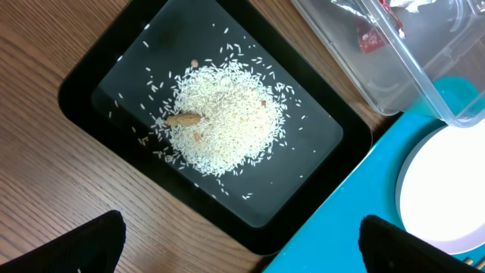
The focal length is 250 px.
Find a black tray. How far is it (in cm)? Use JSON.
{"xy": [261, 221], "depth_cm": 30.6}
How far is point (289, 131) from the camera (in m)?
0.288
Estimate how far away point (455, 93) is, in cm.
30.4
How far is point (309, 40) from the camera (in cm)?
27.4
